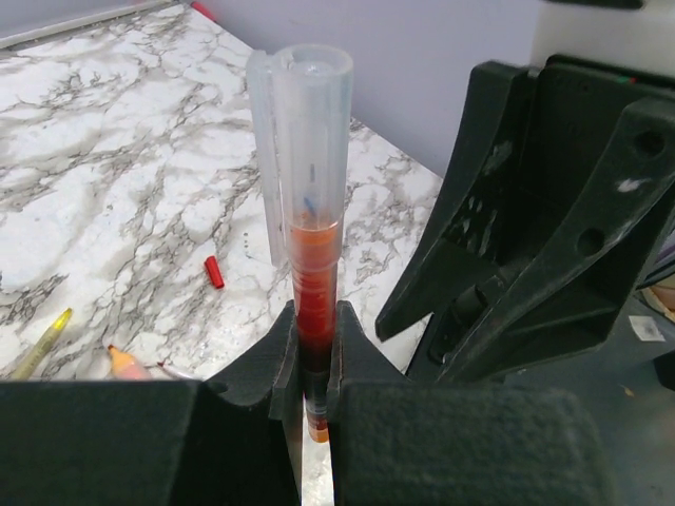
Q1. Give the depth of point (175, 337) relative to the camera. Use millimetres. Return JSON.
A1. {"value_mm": 446}

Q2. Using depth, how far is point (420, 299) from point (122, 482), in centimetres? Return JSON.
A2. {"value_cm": 16.7}

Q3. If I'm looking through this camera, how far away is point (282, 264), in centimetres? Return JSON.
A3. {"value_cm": 53.7}

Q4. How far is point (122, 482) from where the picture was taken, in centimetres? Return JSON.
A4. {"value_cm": 2.9}

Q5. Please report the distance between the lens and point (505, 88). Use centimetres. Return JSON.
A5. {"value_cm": 15.3}

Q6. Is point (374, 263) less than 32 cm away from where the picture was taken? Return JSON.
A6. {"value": false}

